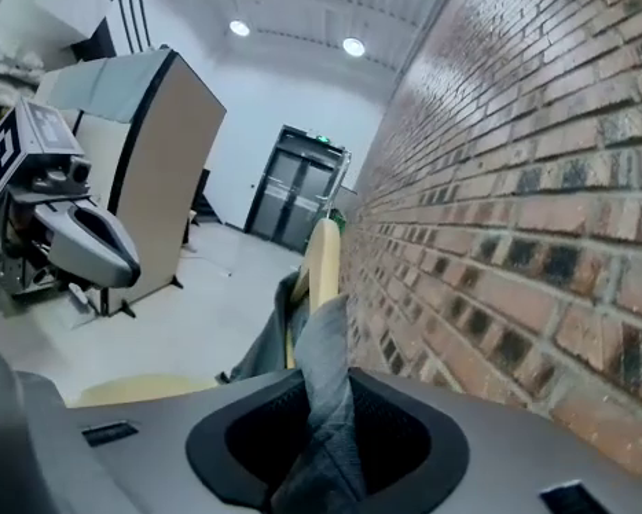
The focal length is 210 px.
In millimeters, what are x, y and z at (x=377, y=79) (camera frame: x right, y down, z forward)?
(1860, -5981, 5579)

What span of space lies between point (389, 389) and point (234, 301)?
8.925 ft

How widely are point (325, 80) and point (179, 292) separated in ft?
24.40

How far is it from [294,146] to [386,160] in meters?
5.38

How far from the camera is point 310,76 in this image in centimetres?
568.4

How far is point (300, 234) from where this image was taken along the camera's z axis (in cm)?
680.1

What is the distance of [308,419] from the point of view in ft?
0.29

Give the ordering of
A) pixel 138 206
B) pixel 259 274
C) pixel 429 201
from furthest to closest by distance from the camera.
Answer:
pixel 259 274
pixel 138 206
pixel 429 201

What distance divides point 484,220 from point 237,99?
8.23m

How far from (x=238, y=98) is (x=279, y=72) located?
5.468ft

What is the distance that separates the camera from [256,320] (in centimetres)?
230.4

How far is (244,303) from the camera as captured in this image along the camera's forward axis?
2.58 metres

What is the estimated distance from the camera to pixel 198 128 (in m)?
1.68

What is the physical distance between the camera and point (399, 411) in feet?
0.21

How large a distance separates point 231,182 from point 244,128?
1854 mm

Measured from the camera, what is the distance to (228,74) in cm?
557.1

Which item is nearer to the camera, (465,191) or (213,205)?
(465,191)

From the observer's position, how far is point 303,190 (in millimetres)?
6560

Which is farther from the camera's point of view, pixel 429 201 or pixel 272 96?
pixel 272 96

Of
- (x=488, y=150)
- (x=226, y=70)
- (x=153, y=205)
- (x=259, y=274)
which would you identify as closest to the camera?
(x=488, y=150)

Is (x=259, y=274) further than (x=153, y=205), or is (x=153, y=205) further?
(x=259, y=274)

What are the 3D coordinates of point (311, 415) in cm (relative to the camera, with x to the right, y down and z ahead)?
(-0.5, 7.6, 8.7)

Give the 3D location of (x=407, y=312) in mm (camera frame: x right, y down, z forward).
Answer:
(219, 142, 497)
